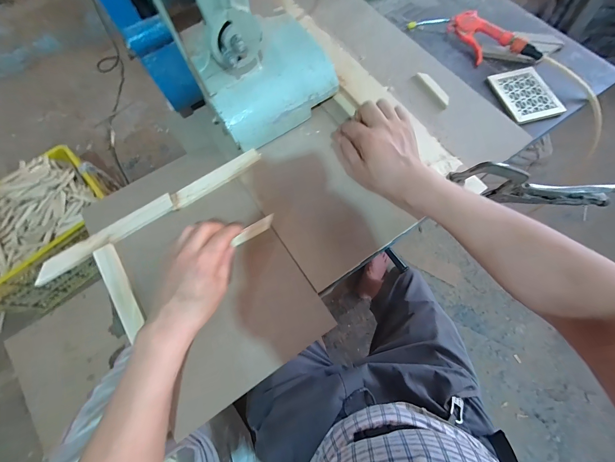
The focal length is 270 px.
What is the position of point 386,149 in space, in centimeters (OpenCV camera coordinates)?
(10.7, -11.1, 36.3)

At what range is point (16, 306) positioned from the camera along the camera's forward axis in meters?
1.095

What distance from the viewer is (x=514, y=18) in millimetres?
609

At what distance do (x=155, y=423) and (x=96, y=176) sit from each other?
1324 millimetres

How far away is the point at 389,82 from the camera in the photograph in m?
0.530

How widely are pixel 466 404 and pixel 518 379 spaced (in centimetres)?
85.4

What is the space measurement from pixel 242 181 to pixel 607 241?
1.693 m

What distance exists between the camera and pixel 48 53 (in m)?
1.689

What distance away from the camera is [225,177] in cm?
46.0

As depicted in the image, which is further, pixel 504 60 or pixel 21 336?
pixel 21 336

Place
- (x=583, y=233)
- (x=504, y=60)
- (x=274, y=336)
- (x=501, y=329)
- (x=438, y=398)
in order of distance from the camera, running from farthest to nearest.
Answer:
1. (x=583, y=233)
2. (x=501, y=329)
3. (x=504, y=60)
4. (x=438, y=398)
5. (x=274, y=336)

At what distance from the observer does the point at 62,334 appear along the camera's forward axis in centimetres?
81.0

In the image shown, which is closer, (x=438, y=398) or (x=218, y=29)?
(x=218, y=29)

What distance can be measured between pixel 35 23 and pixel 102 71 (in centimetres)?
42.7

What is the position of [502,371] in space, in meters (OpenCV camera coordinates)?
(0.787, 0.566, 1.079)

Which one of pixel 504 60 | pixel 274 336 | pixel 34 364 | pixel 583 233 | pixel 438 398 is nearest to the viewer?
pixel 274 336

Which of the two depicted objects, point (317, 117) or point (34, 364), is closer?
point (317, 117)

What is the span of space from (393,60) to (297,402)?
671mm

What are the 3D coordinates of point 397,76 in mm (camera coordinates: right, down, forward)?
(178, -307, 532)

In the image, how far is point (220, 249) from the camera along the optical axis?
1.113 feet

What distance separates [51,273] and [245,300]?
0.995 feet

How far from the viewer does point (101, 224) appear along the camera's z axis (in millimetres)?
445

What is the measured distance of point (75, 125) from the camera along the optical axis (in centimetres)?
154.9
